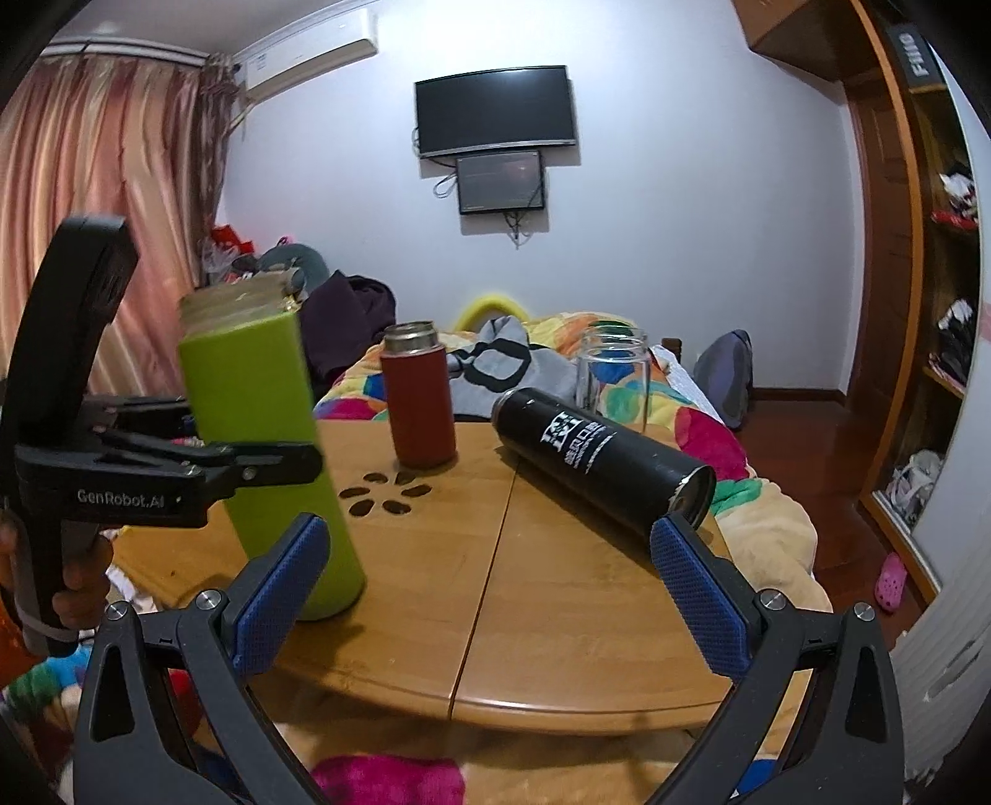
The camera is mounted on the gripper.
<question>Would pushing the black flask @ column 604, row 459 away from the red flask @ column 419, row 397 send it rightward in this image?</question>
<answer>Yes.</answer>
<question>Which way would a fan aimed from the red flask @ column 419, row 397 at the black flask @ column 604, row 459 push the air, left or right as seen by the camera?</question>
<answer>Right.</answer>
